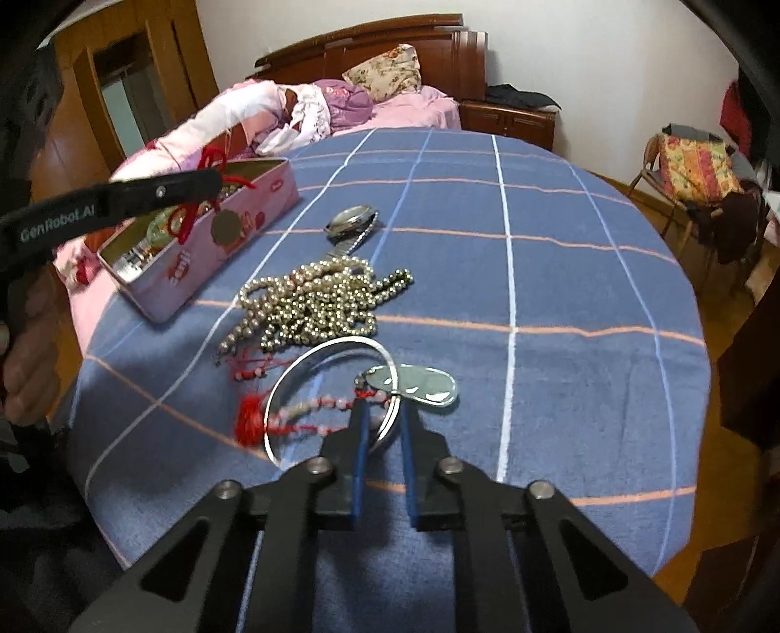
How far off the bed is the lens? 12.2 cm.
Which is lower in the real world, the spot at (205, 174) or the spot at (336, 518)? The spot at (336, 518).
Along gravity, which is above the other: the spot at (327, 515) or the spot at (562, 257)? The spot at (327, 515).
